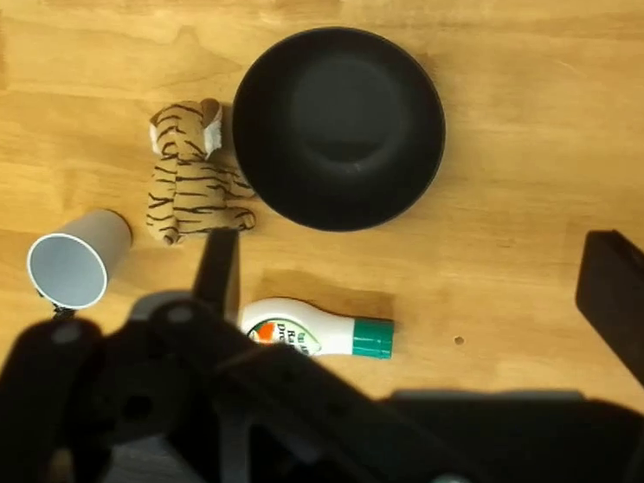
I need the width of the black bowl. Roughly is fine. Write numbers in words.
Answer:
seventeen centimetres
